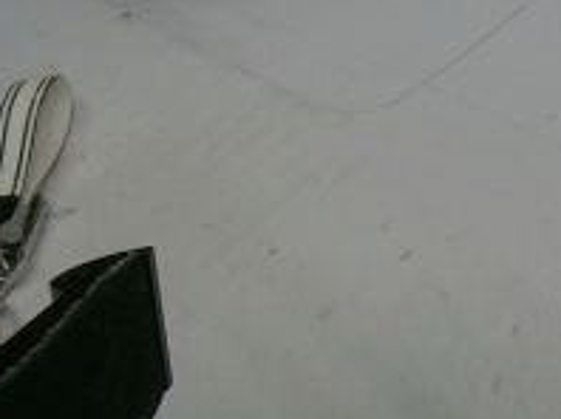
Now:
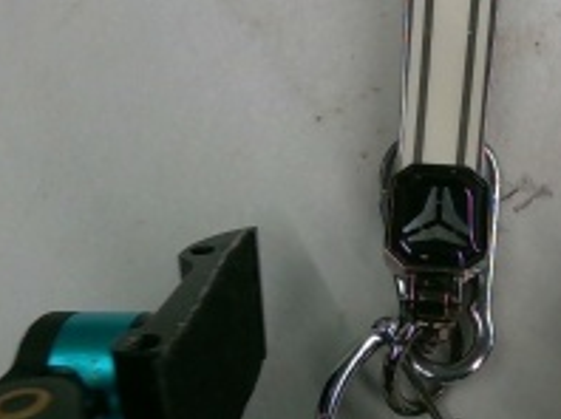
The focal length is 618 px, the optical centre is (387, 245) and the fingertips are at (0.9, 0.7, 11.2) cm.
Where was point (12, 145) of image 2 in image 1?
out of view
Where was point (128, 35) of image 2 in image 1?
out of view
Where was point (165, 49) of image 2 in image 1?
out of view
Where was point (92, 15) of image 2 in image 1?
out of view
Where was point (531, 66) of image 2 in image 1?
[78, 166]
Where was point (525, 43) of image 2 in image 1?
[77, 158]
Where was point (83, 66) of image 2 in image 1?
out of view
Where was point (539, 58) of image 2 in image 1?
[83, 162]
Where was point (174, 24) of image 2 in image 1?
out of view
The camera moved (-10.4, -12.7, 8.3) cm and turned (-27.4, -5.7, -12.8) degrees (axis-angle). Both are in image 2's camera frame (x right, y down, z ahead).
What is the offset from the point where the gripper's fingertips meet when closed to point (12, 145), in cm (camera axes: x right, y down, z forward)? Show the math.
Match in image 1: out of view, so can't triangulate
Estimated depth ≈ 12.1 cm
Right of the camera = (x - centre x) · depth / focal length = (12 - 387) · 12.1 / 618 = -7.3 cm
Down from the camera = (y - centre y) · depth / focal length = (145 - 245) · 12.1 / 618 = -2.0 cm
From the fingertips = (right, down, depth) - fingertips = (-7.3, -2.0, 12.1) - (0.9, 0.7, 11.2) = (-8.2, -2.7, 0.9) cm
Between the fingers? no
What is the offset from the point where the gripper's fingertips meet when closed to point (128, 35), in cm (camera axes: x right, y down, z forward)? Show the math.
Match in image 1: out of view, so can't triangulate
Estimated depth ≈ 12.6 cm
Right of the camera = (x - centre x) · depth / focal length = (128 - 387) · 12.6 / 618 = -5.3 cm
Down from the camera = (y - centre y) · depth / focal length = (35 - 245) · 12.6 / 618 = -4.3 cm
From the fingertips = (right, down, depth) - fingertips = (-5.3, -4.3, 12.6) - (0.9, 0.7, 11.2) = (-6.2, -5.0, 1.4) cm
Between the fingers? no
